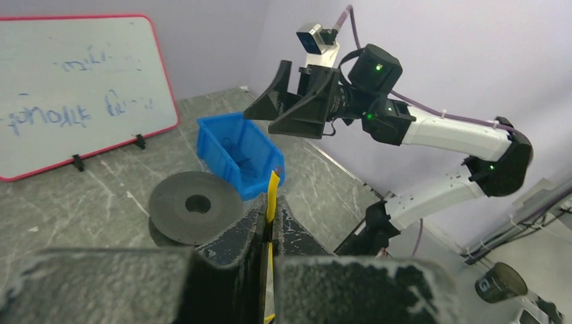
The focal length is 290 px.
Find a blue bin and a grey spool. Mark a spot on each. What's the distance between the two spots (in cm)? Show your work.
Blue bin: at (237, 150), depth ≈ 89.8 cm
Grey spool: at (195, 202), depth ≈ 65.6 cm
Gap in the image plane ≈ 13.9 cm
Depth gap = 89.8 − 65.6 = 24.2 cm
Straight-line distance = √(gap in the image plane² + depth gap²) = √(13.9² + 24.2²) = 27.9 cm
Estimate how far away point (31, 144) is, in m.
0.605
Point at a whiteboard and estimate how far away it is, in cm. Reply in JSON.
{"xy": [86, 96], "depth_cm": 67.0}
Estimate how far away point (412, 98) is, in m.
0.844
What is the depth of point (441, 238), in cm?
91.1
